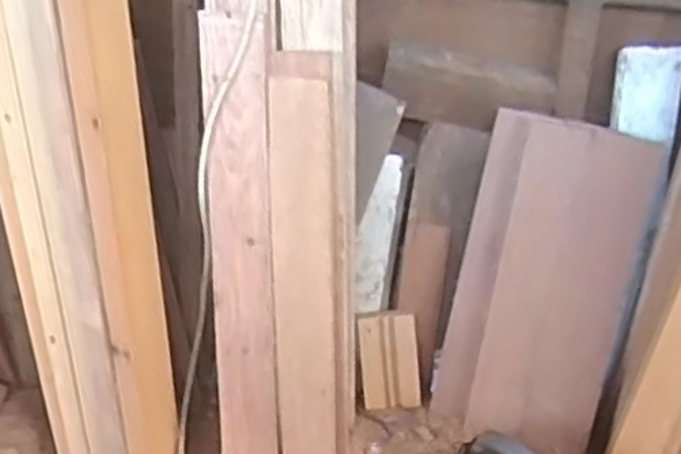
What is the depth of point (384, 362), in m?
1.647
